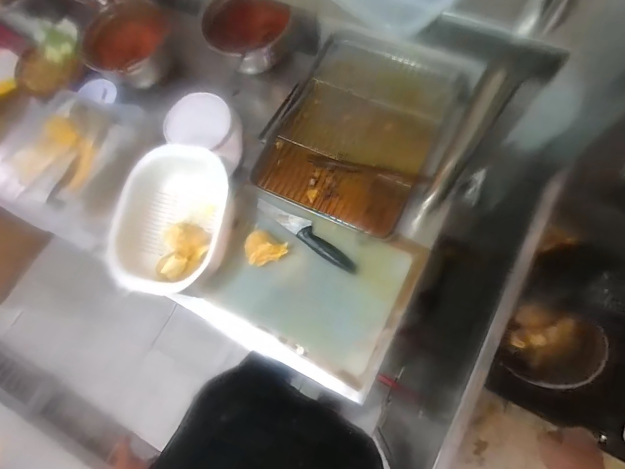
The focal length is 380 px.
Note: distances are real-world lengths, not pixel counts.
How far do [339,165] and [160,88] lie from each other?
1.460ft

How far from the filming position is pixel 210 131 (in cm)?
79.6

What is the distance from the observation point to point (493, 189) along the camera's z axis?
3.761 feet

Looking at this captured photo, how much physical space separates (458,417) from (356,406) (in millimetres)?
697

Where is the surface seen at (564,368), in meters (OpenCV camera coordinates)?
(0.457, 0.242, 0.694)

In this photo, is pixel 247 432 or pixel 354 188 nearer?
pixel 247 432

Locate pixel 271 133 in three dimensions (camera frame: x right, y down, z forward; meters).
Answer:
(-0.083, -0.204, 0.760)

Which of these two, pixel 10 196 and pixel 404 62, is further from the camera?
pixel 404 62

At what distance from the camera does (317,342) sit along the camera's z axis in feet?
2.137

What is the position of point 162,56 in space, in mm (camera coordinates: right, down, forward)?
(-328, -387, 818)

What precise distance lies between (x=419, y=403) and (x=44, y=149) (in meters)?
1.147

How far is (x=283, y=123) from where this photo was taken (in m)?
0.774

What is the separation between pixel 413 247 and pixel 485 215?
61.4cm

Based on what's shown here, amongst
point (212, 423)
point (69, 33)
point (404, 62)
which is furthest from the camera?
point (69, 33)

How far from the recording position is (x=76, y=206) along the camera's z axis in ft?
2.215

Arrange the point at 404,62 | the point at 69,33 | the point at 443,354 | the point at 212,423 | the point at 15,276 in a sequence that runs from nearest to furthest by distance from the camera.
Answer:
the point at 212,423 < the point at 404,62 < the point at 69,33 < the point at 443,354 < the point at 15,276

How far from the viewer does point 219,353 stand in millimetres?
1576

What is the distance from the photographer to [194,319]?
1552 mm

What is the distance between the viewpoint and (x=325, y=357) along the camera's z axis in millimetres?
641

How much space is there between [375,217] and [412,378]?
70.9cm

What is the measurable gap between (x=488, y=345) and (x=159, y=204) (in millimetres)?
609

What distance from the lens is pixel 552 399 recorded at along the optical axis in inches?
27.09

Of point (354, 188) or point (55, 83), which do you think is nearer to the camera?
point (354, 188)
